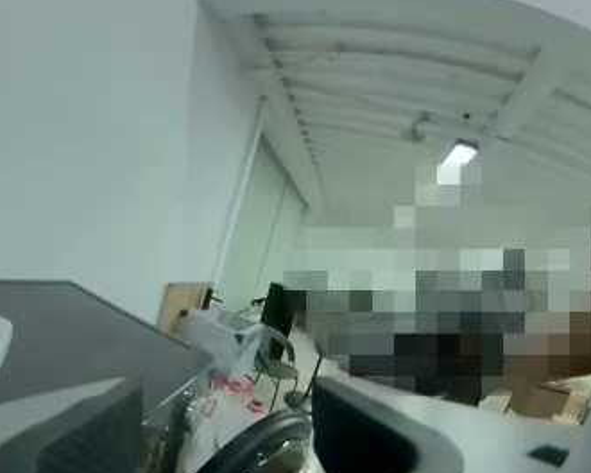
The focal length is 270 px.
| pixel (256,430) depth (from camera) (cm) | 50.4 |
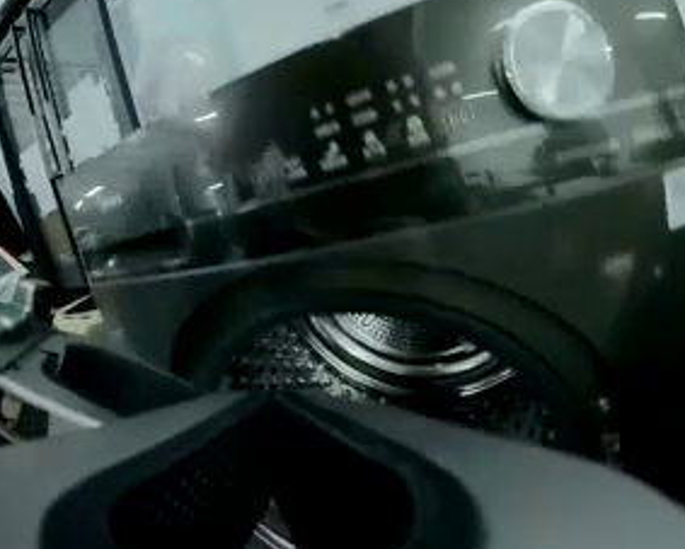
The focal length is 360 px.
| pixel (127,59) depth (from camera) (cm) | 149.8 |
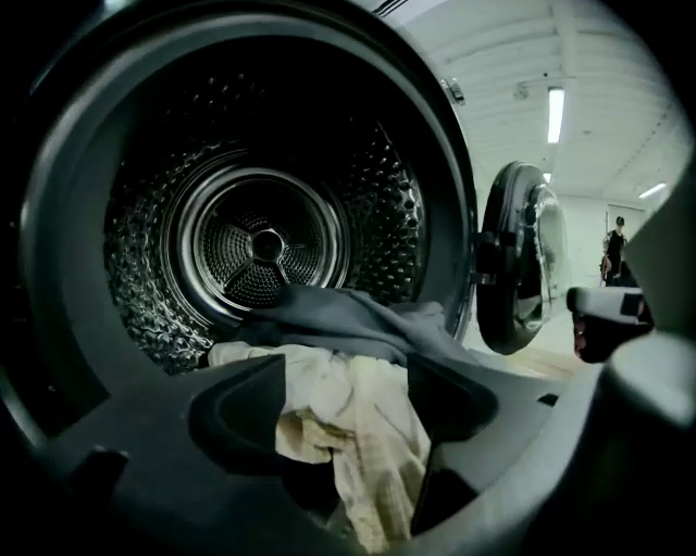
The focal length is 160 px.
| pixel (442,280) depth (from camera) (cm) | 26.1 |
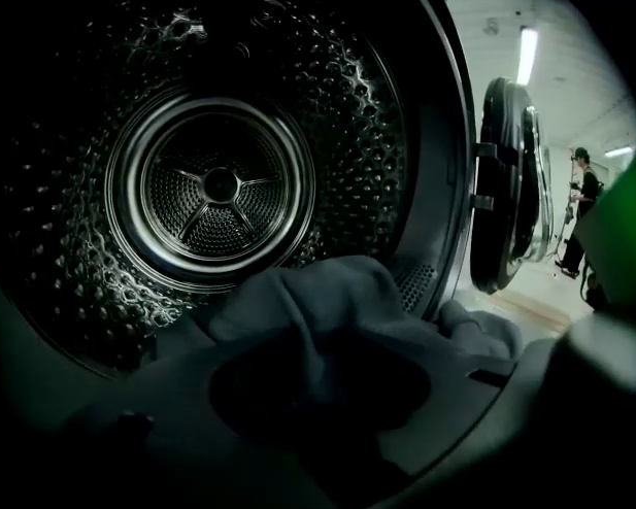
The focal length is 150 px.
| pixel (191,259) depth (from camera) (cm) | 34.9 |
